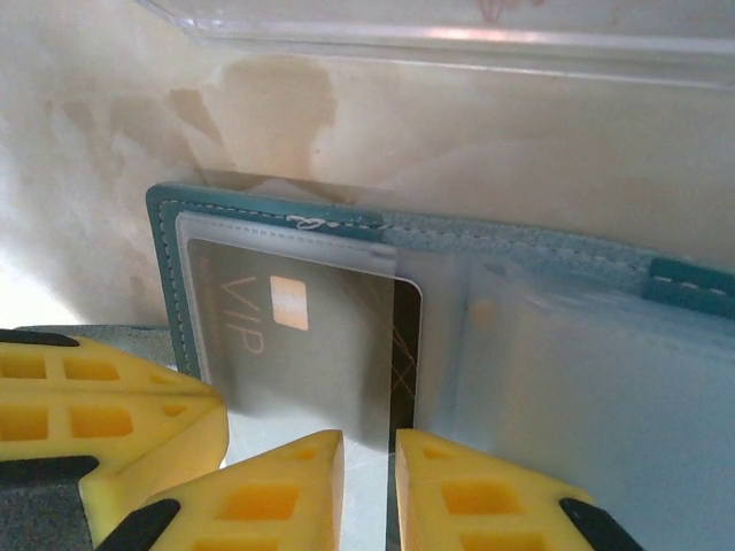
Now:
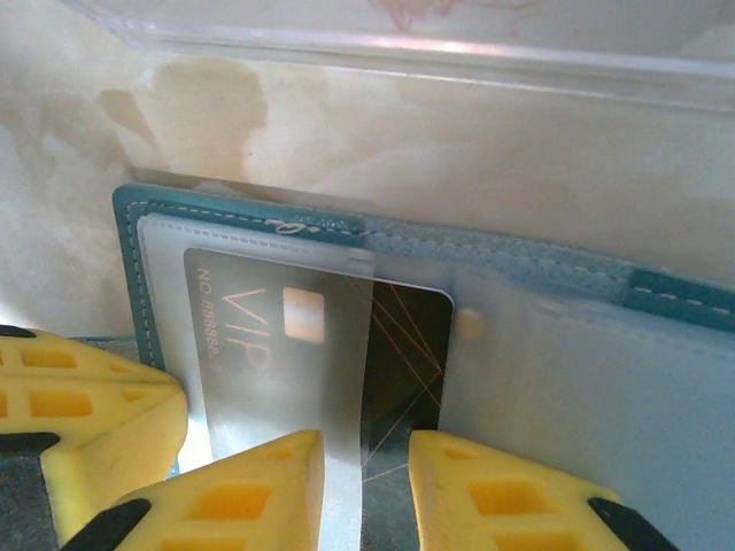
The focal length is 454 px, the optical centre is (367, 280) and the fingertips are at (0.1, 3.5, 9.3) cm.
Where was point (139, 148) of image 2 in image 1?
[205, 147]
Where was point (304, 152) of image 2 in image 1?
[373, 149]
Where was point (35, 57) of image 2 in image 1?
[108, 58]
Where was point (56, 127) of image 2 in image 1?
[126, 127]
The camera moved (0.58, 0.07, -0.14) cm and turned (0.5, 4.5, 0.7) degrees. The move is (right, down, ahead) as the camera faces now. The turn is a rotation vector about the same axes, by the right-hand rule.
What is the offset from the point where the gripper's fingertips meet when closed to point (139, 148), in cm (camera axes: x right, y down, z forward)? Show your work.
Same point in image 1: (205, 147)
Lens distortion: small, but the parallax is too slight for a reliable depth
Estimated depth ~ 9.4 cm
Right of the camera = (x - centre x) * depth / focal length = (139 - 367) * 9.4 / 454 = -4.7 cm
Down from the camera = (y - centre y) * depth / focal length = (148 - 280) * 9.4 / 454 = -2.7 cm
Offset = (right, down, depth) - fingertips = (-4.7, -2.7, 9.4) - (0.1, 3.5, 9.3) = (-4.8, -6.2, 0.1) cm
Would the fingertips close on that exact spot? no
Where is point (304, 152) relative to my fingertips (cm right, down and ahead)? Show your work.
Same point in image 1: (373, 149)
Lens distortion: small
With the camera's turn undone = (373, 149) rotated by (-0.5, -4.5, -0.7) degrees = (336, 153)
Disparity in x = 336 - 304 = 32 px
Pixels from centre = 336 - 367 = -31 px
Depth = (focal length * move right - pixels from centre * move ahead) / disparity = (454 * 0.58 - (-31) * (-0.14)) / 32 = (263.32 - 4.34) / 32 = 258.98 / 32 = 8.1 cm
Right of the camera = (x - centre x) * depth / focal length = (304 - 367) * 8.1 / 454 = -1.1 cm
Down from the camera = (y - centre y) * depth / focal length = (152 - 280) * 8.1 / 454 = -2.3 cm
Offset = (right, down, depth) - fingertips = (-1.1, -2.3, 8.1) - (0.1, 3.5, 9.3) = (-1.2, -5.8, -1.2) cm
Would the fingertips close on that exact spot? no
